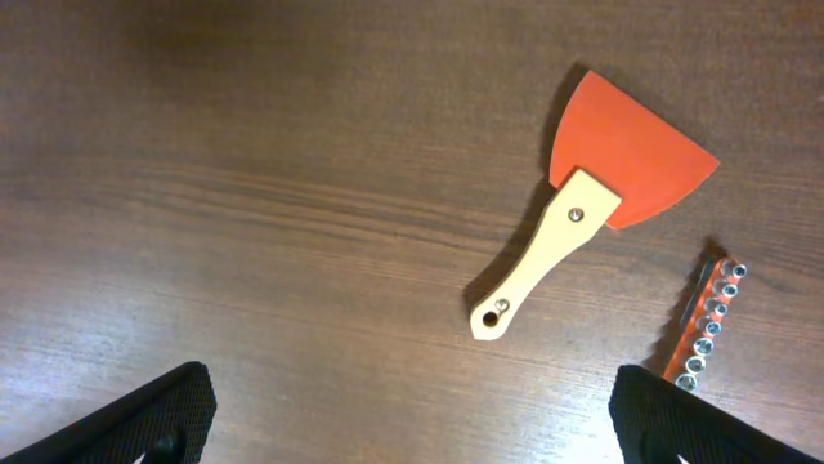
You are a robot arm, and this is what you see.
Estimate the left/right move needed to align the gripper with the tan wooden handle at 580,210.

11.0 cm to the right to line up with the tan wooden handle.

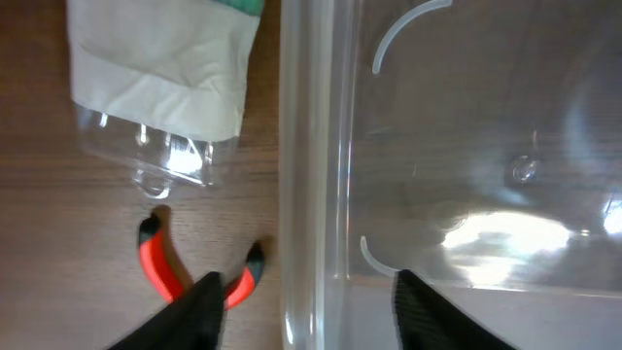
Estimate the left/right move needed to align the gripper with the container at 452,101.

6.4 cm to the right to line up with the container at 452,101.

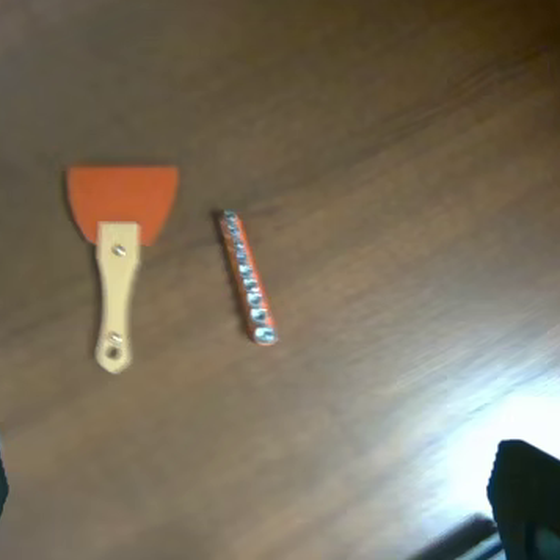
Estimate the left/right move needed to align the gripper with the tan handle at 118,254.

10.9 cm to the left to line up with the tan handle.

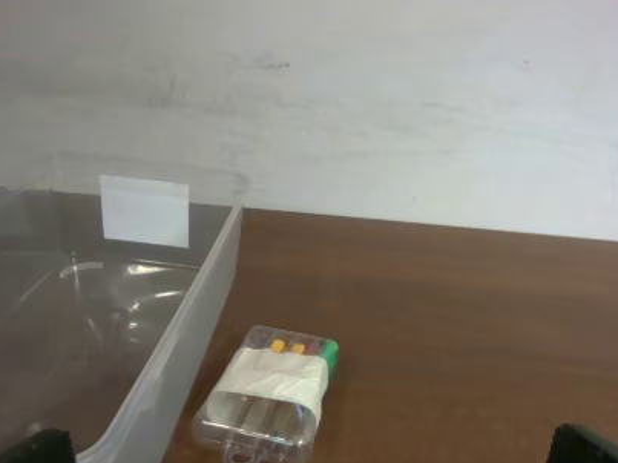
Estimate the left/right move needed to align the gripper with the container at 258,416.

3.7 cm to the left to line up with the container at 258,416.

